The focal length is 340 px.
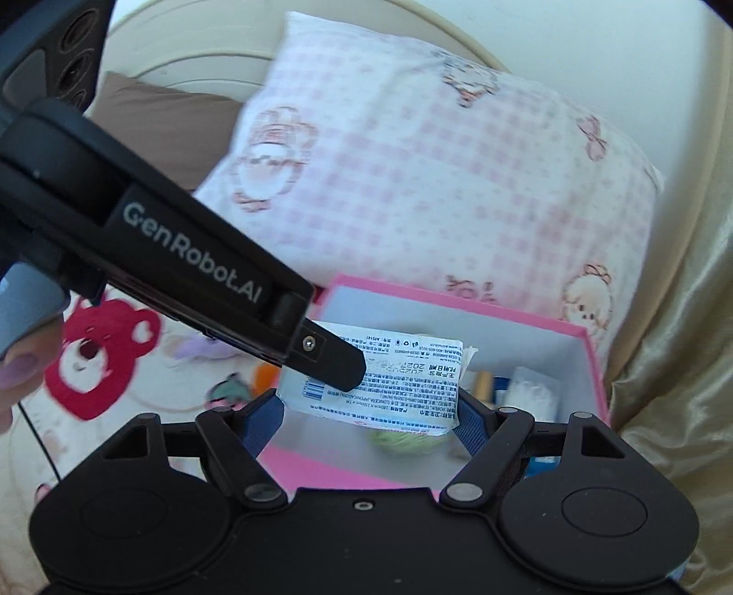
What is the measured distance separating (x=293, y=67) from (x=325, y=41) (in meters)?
0.060

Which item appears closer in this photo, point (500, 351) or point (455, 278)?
point (500, 351)

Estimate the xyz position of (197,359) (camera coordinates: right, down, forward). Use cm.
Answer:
(-21.8, 5.5, 41.0)

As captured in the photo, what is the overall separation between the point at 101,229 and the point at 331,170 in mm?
394

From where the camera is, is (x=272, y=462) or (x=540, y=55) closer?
(x=272, y=462)

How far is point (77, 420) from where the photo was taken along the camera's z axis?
1.037ft

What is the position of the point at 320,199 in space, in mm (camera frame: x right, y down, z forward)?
(-52, -149, 409)

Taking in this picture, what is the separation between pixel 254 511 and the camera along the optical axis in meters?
0.052

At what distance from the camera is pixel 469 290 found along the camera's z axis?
413 mm

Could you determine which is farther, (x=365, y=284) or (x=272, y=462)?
(x=365, y=284)

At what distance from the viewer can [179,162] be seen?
1.547 ft

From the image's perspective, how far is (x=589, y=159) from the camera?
348 mm

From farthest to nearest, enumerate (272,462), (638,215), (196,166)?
(196,166) → (638,215) → (272,462)

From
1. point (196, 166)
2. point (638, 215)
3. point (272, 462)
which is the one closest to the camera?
point (272, 462)

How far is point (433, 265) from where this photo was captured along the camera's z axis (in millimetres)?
422

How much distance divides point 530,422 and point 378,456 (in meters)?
0.272

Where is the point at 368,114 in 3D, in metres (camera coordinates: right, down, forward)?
(0.007, -0.260, 0.379)

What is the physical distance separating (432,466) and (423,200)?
1.022ft

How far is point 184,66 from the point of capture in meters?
0.494

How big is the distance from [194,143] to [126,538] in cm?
59.6

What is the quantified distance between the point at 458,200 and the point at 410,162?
77 millimetres

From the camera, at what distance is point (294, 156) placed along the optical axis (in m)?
0.390

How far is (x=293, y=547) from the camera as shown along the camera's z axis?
4.4cm
